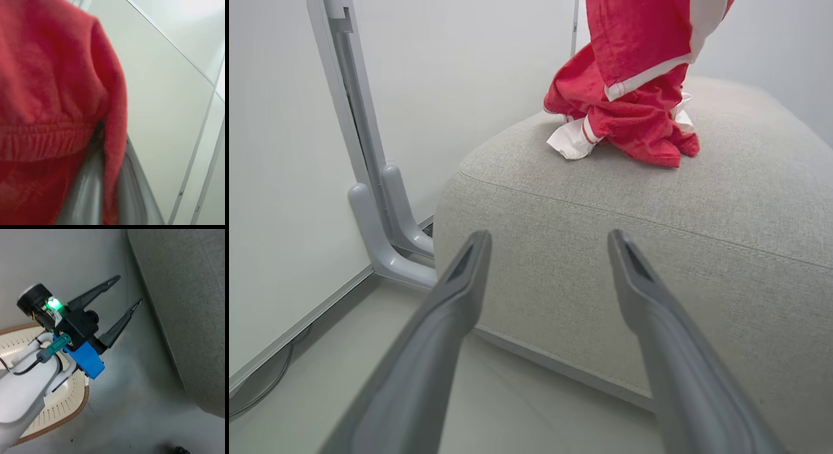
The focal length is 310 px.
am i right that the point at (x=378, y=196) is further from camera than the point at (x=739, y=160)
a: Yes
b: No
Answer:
a
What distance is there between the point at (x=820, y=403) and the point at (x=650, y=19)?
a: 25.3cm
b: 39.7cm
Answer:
b
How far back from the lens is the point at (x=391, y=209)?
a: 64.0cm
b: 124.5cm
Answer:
a
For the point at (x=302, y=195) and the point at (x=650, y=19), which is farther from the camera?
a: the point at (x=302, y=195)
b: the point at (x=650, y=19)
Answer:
a
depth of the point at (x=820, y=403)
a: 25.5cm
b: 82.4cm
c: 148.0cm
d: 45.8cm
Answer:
a
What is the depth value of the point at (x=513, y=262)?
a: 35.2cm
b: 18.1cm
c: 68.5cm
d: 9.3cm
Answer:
a
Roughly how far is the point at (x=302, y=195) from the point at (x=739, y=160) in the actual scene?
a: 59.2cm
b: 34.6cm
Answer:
a
